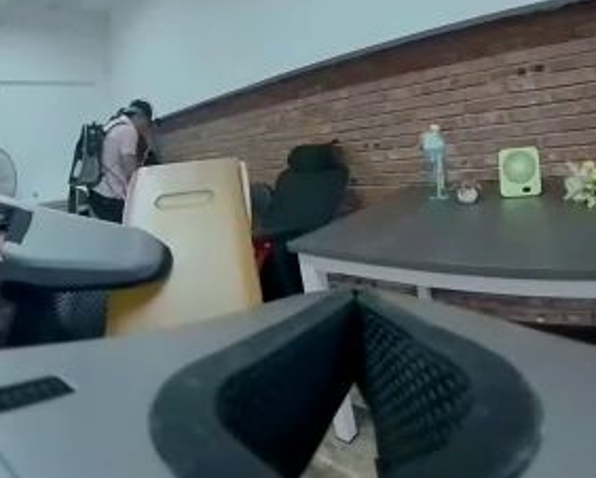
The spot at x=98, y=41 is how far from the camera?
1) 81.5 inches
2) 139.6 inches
2) 139.6 inches

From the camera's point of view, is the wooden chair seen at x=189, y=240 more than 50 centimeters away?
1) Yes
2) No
2) No

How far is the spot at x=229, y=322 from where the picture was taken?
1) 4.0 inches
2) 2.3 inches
1) 4.0 inches

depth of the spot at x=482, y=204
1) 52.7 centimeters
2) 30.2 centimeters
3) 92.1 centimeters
3) 92.1 centimeters

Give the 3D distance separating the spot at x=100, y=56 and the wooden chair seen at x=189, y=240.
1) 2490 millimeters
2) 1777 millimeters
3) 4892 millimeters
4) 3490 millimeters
3) 4892 millimeters

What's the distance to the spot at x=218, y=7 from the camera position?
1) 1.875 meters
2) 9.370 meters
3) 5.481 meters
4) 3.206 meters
1) 1.875 meters

